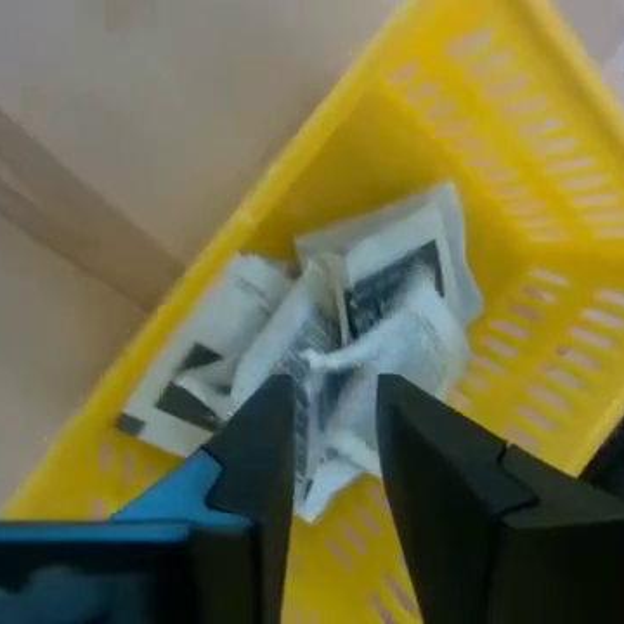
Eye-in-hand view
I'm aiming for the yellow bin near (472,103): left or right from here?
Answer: Right.
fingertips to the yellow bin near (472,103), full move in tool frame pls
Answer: 3.6 cm right / 5.4 cm up / 6.0 cm forward.
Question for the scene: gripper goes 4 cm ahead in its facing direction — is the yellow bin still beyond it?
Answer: Yep.
